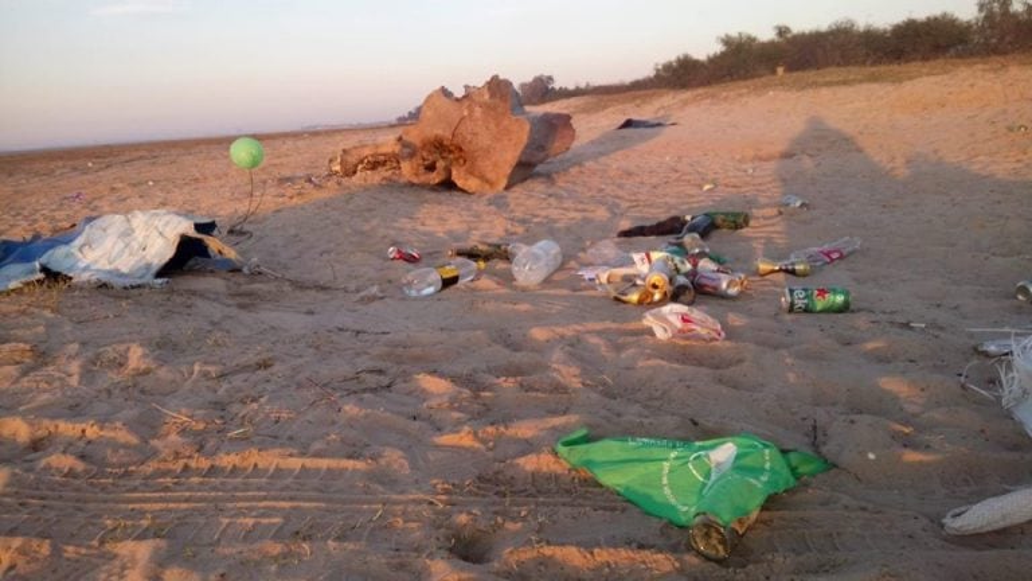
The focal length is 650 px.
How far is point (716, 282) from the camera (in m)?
3.797
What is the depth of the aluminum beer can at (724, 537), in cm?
181.2
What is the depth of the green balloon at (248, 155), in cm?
585.2
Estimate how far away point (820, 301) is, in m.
3.422
